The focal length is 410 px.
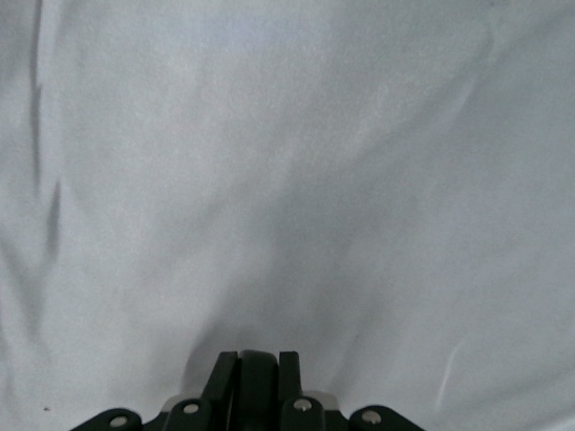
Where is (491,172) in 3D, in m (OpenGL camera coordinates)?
(0.100, 0.021, -0.199)

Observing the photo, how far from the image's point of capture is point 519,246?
0.209 m

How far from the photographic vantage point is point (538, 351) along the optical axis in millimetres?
225

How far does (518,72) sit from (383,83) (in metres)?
0.063

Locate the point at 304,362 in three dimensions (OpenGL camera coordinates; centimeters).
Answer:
(1.0, -8.1, -22.3)

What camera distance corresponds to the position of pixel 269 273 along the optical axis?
0.209 meters

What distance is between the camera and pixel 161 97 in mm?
187

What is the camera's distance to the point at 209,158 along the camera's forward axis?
0.194 meters

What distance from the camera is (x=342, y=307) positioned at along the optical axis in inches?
8.46

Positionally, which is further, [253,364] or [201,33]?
[201,33]

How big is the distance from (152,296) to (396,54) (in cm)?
16.8

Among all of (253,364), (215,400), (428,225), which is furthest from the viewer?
(428,225)

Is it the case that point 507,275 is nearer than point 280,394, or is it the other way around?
point 280,394

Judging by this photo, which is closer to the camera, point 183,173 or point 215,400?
point 215,400

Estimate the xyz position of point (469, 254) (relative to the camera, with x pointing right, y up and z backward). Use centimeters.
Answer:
(9.4, -2.0, -20.9)

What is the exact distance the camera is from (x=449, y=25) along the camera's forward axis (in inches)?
7.17

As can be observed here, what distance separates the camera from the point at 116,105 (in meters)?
0.188

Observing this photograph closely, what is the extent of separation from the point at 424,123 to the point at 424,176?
0.084 feet

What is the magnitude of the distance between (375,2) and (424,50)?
3.1 cm

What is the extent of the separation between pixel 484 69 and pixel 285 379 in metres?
0.161

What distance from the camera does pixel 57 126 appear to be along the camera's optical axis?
0.189 m

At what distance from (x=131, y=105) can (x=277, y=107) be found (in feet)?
0.221

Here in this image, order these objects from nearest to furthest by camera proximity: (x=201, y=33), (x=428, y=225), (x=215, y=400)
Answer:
(x=215, y=400)
(x=201, y=33)
(x=428, y=225)
